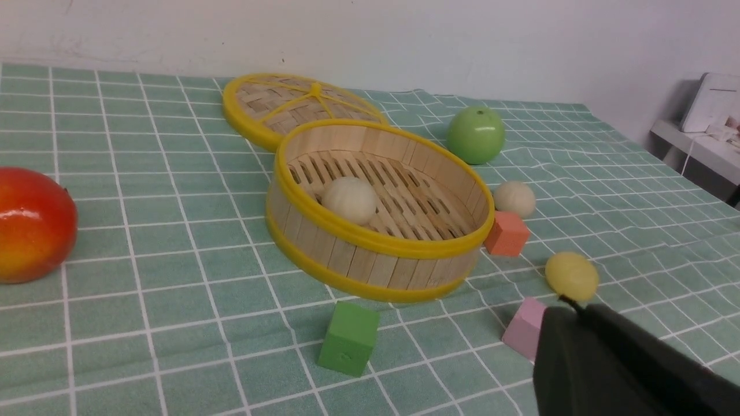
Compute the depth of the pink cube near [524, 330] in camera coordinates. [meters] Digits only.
0.434
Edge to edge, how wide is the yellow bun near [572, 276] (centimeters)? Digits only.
5.3
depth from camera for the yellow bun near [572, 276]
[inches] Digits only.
20.2
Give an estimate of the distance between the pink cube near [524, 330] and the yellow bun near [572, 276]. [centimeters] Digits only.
11.0
